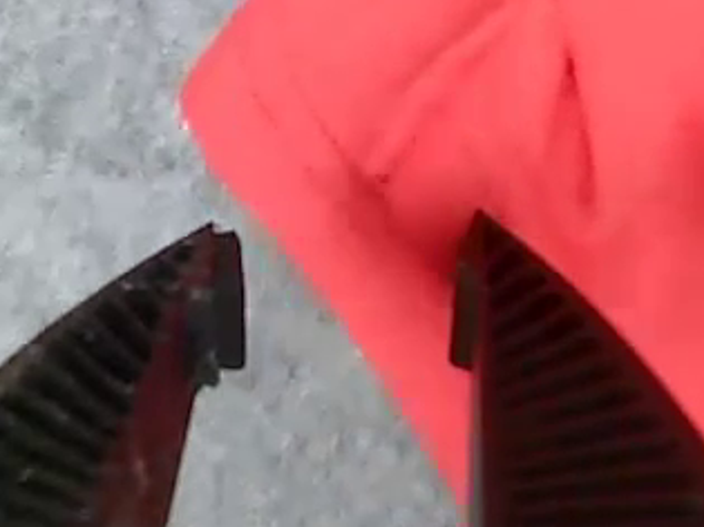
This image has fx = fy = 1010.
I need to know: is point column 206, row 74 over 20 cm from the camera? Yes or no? No
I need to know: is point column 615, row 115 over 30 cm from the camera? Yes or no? No
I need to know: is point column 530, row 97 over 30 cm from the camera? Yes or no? No
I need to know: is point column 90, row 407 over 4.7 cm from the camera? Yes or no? Yes
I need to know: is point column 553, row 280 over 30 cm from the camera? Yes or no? No
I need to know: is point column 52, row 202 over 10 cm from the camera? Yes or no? Yes
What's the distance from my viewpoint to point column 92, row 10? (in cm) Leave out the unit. 13.4
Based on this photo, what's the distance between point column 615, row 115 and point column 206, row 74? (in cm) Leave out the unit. 5.5
